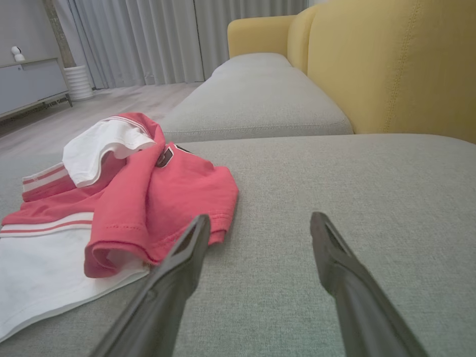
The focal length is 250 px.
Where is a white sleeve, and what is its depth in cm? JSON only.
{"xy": [114, 135], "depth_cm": 30.1}
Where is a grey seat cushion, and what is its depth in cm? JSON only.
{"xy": [456, 225], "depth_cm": 22.9}
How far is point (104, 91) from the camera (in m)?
3.388
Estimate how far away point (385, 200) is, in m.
0.262
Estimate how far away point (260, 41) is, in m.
2.522
